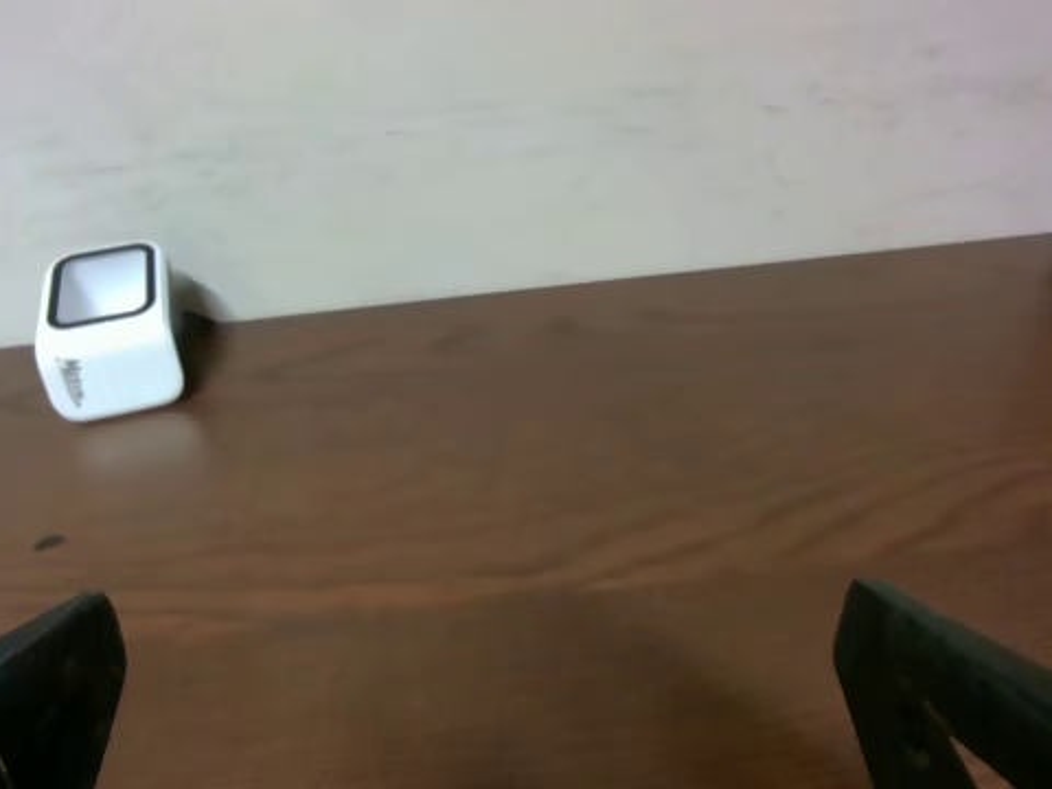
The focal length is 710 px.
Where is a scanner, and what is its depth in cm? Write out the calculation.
Position in the image: (108, 332)
Endpoints: (35, 343), (173, 321)
Size in pixels = √((173 - 35)² + (343 - 321)²) = 140 px
Actual size ≈ 8.8 cm
Depth = focal length × actual size / size in pixels = 710 × 8.8 / 140 = 44.6 cm
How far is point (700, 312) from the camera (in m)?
0.554
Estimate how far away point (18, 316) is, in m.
0.605
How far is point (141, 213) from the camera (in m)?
0.565
